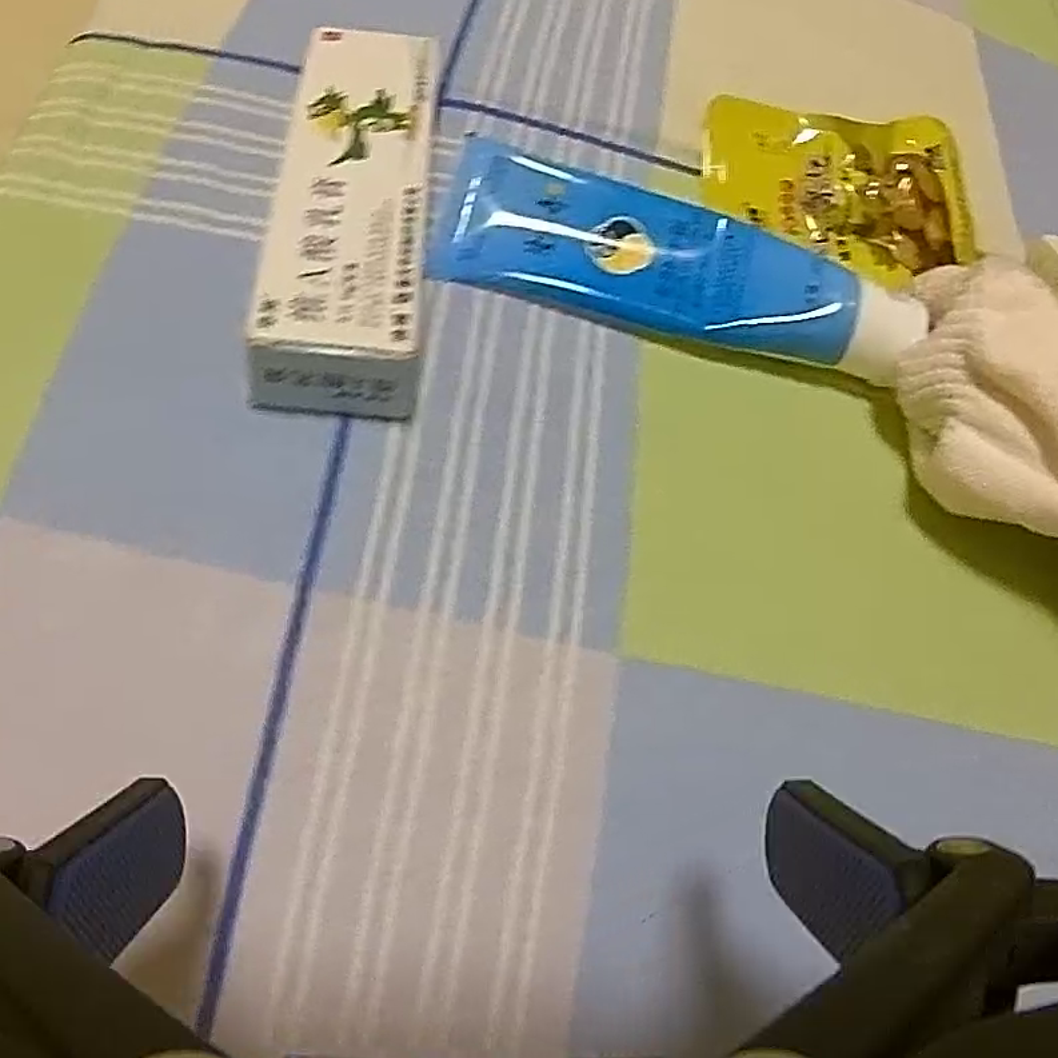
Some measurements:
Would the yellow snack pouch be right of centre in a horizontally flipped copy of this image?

no

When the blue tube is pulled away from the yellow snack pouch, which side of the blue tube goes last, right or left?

right

